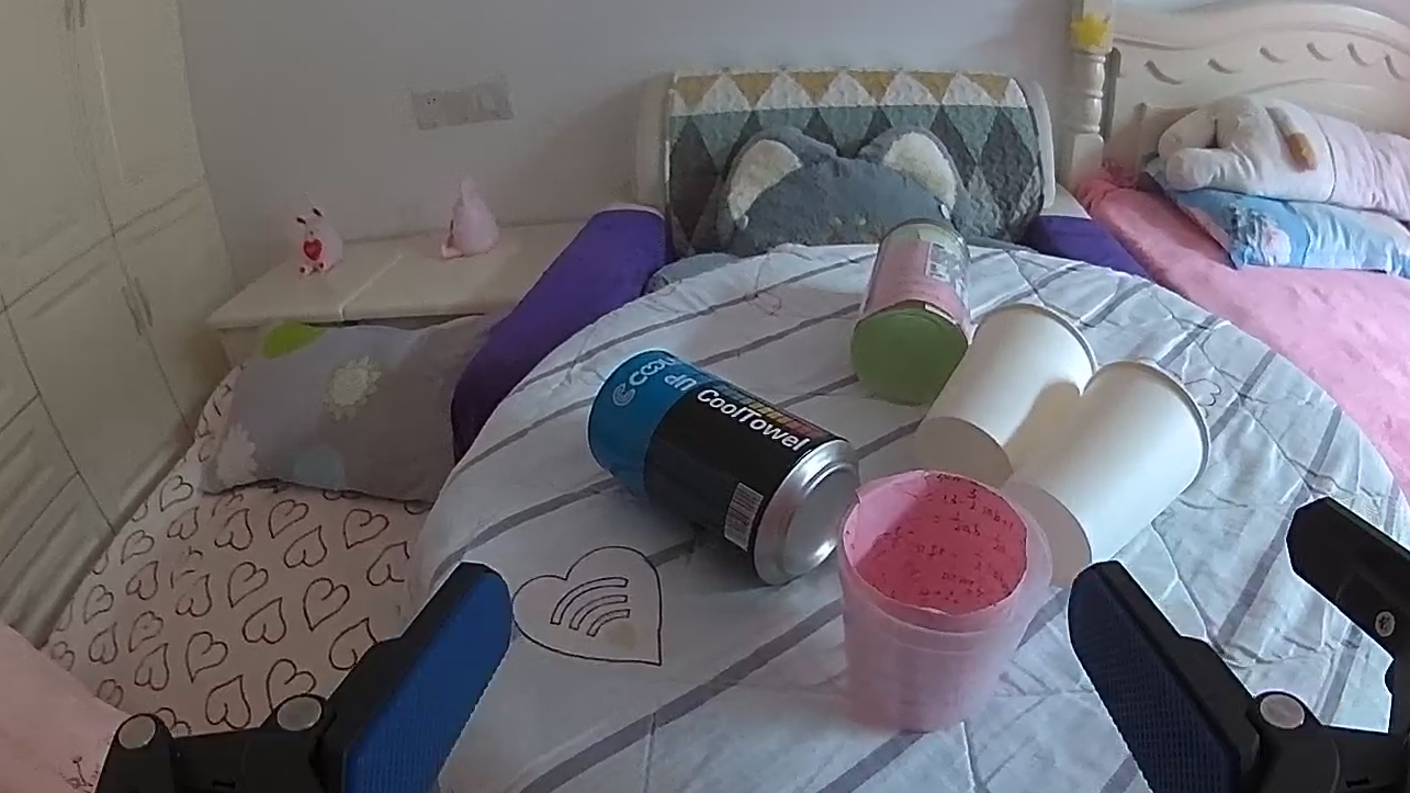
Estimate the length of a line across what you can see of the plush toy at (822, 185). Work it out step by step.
Real size ~ 38.5 cm
Endpoints: (722, 196), (956, 171)
Apparent size = sqrt((956 - 722)**2 + (196 - 171)**2) = 235 px
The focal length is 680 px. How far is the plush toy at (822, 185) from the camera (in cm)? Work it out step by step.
Distance = focal length * real size / apparent size = 680 * 38.5 / 235 = 111.4 cm
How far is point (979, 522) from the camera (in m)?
0.22
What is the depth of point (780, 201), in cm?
103.8
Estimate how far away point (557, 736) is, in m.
0.21
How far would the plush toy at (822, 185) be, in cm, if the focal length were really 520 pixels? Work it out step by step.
Distance = focal length * real size / apparent size = 520 * 38.5 / 235 = 85.2 cm
